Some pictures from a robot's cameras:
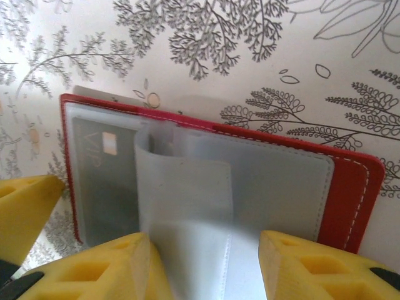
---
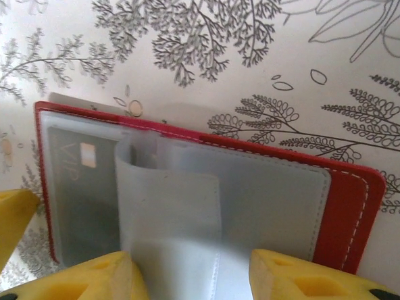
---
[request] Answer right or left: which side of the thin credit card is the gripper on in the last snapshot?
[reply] Right
